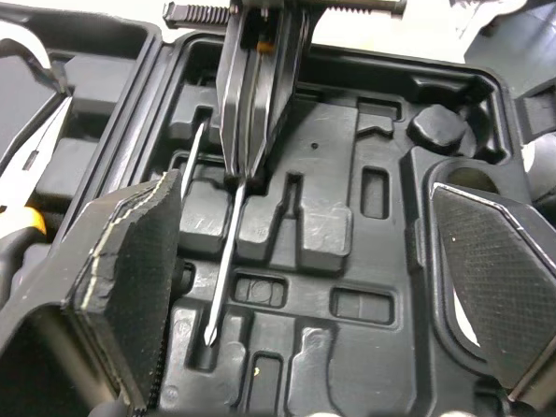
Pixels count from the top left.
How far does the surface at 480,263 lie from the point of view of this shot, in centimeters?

Approx. 8.0 cm

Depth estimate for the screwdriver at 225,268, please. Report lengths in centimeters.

Approx. 15.8 cm

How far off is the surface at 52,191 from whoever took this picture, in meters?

Approx. 0.170 m

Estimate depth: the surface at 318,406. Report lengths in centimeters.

Approx. 13.0 cm

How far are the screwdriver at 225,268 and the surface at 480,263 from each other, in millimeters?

Approx. 104 mm

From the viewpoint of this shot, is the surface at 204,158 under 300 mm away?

Yep

